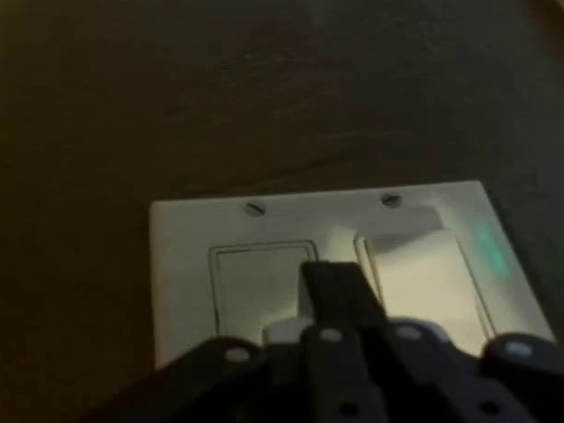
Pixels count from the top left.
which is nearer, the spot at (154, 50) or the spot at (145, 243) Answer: the spot at (145, 243)
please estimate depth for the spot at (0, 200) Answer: about 21.5 cm
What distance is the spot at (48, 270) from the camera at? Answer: about 20.0 cm
